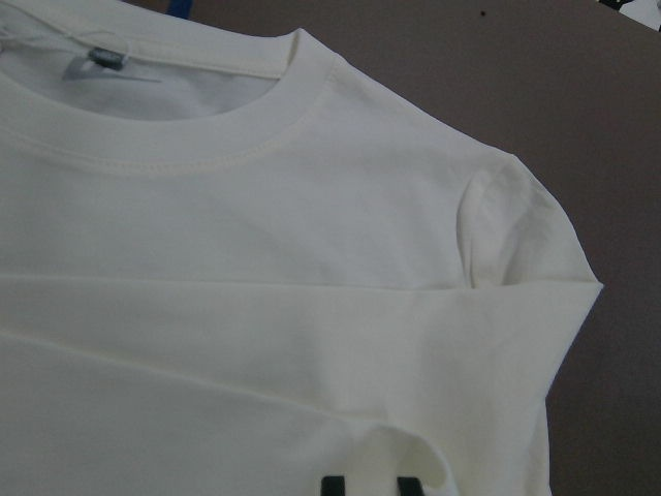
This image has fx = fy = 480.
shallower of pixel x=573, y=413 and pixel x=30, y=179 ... pixel x=30, y=179
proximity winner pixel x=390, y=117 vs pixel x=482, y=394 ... pixel x=482, y=394
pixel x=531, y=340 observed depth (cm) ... 21.5
